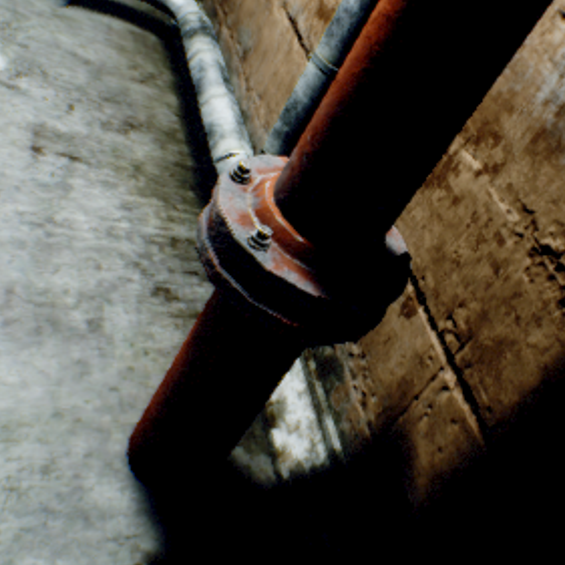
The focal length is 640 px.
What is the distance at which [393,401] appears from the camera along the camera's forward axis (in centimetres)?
149

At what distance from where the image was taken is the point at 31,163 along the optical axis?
7.08ft

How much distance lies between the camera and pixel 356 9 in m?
1.55

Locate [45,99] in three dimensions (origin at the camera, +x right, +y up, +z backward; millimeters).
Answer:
(-796, 655, -2413)

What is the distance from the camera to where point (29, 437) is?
1.57 meters

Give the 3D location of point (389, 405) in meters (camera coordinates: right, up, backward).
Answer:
(0.26, -0.28, -1.50)

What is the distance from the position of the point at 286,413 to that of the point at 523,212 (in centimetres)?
88

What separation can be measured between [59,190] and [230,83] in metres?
0.78

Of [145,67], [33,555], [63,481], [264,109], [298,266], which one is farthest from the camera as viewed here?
[145,67]

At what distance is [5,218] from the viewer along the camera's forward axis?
197 cm

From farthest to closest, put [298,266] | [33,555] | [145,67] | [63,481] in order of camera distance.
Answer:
[145,67]
[63,481]
[33,555]
[298,266]

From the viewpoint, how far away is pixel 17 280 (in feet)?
6.03

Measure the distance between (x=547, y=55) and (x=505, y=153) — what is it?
21 cm

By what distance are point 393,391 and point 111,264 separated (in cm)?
95

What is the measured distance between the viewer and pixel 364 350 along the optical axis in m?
1.61

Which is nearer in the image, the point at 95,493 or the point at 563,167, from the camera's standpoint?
the point at 563,167

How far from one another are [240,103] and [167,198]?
52 cm

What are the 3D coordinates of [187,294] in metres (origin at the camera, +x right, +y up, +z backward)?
(-0.26, -0.02, -2.05)

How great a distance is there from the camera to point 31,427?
5.20 feet

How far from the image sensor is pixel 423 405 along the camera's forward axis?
1.39 meters

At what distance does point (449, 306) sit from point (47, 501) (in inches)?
35.9

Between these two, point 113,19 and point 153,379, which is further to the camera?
point 113,19

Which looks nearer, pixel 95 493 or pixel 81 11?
pixel 95 493
